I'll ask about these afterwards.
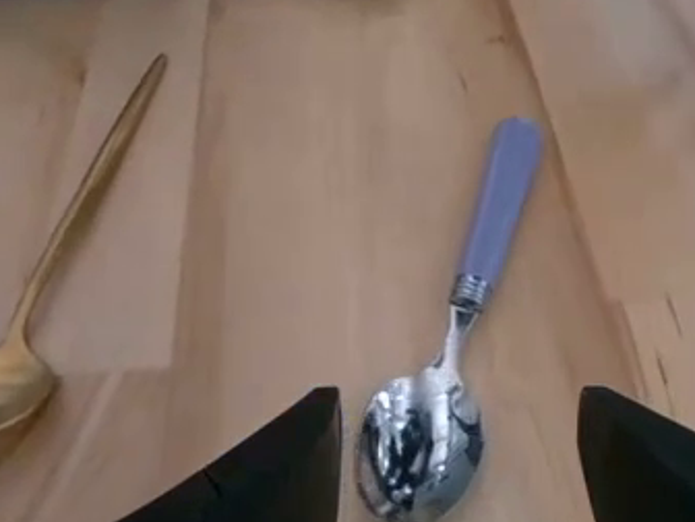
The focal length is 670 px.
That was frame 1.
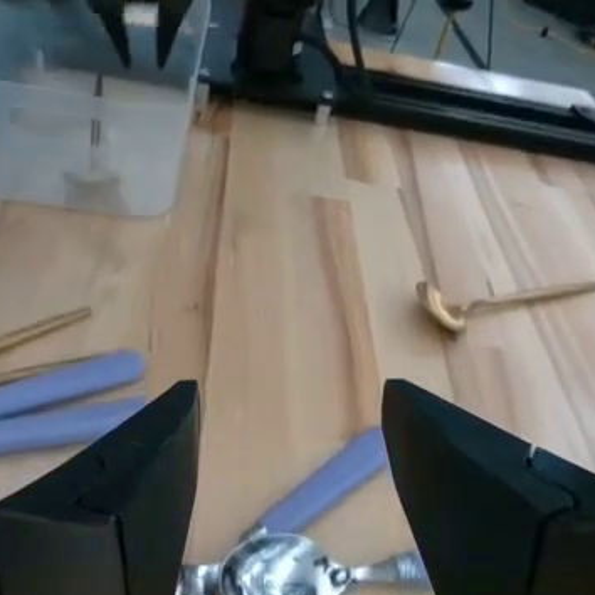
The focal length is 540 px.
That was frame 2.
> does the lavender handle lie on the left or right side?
Left
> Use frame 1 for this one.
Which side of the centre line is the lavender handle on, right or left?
Right
